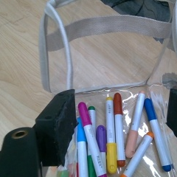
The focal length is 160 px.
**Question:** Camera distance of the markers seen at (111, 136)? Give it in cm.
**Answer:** 27.7 cm from the camera.

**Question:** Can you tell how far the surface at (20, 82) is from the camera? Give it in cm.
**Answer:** It's roughly 34.8 cm from the lens.

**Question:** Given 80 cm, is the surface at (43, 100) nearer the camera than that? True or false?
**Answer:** True.

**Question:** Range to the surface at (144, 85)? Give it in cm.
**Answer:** The surface at (144, 85) sits about 34.5 cm away.

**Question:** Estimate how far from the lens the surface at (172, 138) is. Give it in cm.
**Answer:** Roughly 28.9 cm from the viewpoint.

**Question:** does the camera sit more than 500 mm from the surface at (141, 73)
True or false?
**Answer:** False.

